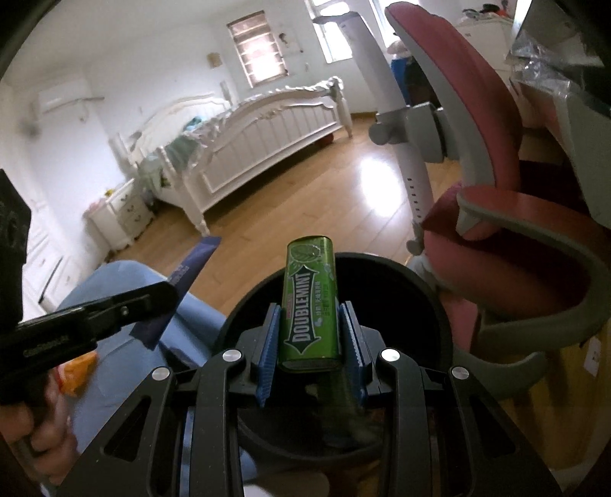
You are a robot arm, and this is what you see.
**What is the depth value of point x=372, y=207? A rough figure will do. Tell me briefly.**
Close to 1.2 m.

**What is the depth value of point x=342, y=185? A rough figure will do. Tell me briefly.**
Close to 1.5 m.

**What is the depth value of point x=308, y=196? A rough figure will do. Tell me briefly.**
Close to 1.5 m.

**What is the depth value of point x=239, y=179? A rough figure will do. Tell me briefly.**
Close to 1.6 m.

**What is the depth value of point x=374, y=198? A rough figure will do. Tell me briefly.**
Close to 1.3 m.

**What is the depth value of point x=167, y=193? A rough figure will do. Tell me briefly.**
Close to 1.8 m.

